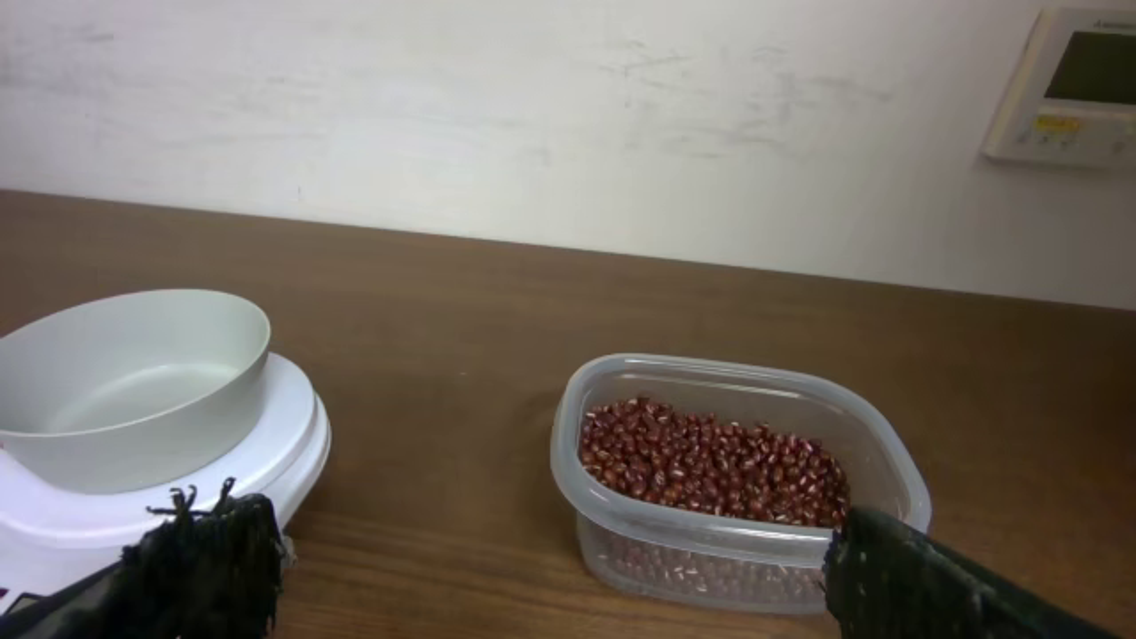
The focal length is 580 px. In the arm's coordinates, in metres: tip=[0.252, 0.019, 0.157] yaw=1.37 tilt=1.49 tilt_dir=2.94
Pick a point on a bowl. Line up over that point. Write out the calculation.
Bowl: pixel (132, 389)
Where the gripper would land: below the image
Gap right in the image ~ -0.227 m
Gap up in the image ~ 0.182 m
Image right, in the arm's axes = (cos(yaw), sin(yaw)) = (cos(1.37), sin(1.37)) = (0.199, 0.980)
Image up, in the arm's axes = (-sin(yaw), cos(yaw)) = (-0.980, 0.199)
Move = gap right * image right + gap up * image up = -0.227 * (0.199, 0.980) + 0.182 * (-0.980, 0.199) = (-0.224, -0.186) m
New position = tip + move = (0.252, 0.019) + (-0.224, -0.186) = (0.028, -0.167) m
Distance to move = sqrt((-0.224)**2 + (-0.186)**2) = 0.291 m
Lined up already (within 0.02 m)? 0.291 >= 0.02, so no
